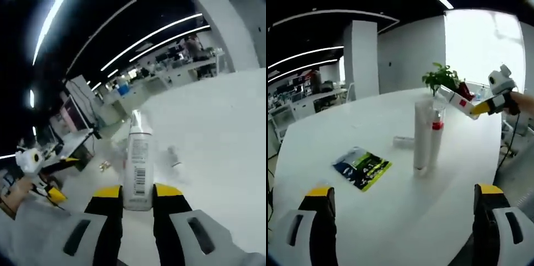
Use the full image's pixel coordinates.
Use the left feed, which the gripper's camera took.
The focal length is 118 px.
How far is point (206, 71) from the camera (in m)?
2.419
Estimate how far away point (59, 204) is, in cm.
40.7
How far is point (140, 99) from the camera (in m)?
2.625
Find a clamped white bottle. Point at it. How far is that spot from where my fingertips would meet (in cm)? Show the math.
Where the fingertips would meet: pixel (148, 181), depth ≈ 12.8 cm
Clamped white bottle: pixel (138, 166), depth ≈ 11.2 cm
Ahead = object depth - fingertip depth = 11.2 - 12.8 = -1.6 cm
Right of the fingertips ≈ -1.1 cm
Down from the fingertips ≈ -2.3 cm
Total distance = √(ahead² + right² + down²) = √((-1.6)² + (-1.1)² + (-2.3)²) = 3.0 cm
